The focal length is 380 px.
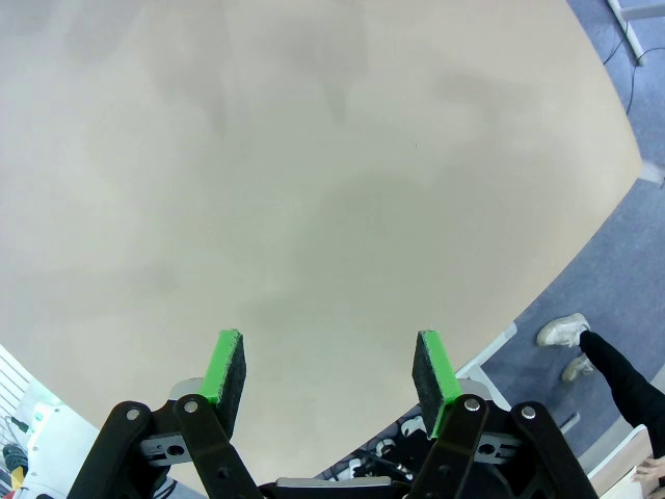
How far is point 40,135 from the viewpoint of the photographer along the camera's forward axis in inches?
8.18

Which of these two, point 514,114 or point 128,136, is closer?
point 128,136

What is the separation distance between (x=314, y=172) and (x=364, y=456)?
1.425 meters

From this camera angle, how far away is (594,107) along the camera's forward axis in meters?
0.267

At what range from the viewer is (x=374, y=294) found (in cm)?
28.8

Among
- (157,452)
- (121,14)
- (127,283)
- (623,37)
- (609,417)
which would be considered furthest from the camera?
(609,417)

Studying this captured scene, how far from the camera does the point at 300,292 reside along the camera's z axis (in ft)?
0.913

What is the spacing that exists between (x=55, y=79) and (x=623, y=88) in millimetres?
1845

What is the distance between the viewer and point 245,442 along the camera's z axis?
1.042 ft

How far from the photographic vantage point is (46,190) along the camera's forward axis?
0.222 m

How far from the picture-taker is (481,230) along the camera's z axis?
0.938 feet

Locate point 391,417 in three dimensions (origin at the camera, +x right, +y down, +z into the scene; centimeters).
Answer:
(5.4, 15.2, 33.2)

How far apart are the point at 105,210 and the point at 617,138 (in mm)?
454

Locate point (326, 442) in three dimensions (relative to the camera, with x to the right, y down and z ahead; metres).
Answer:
(-0.008, 0.178, 0.331)

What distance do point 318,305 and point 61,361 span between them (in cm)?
24.1

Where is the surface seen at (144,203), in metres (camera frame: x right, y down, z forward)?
(-0.134, -0.038, 0.239)

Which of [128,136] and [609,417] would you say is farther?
[609,417]

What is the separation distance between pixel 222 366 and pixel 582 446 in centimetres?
268.7

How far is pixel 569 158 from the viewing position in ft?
0.915

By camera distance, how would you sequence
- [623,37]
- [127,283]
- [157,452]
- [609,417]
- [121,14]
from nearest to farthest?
[157,452] < [121,14] < [127,283] < [623,37] < [609,417]

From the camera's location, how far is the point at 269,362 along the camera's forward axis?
0.962 feet

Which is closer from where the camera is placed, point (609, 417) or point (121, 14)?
point (121, 14)

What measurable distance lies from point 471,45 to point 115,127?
265 mm
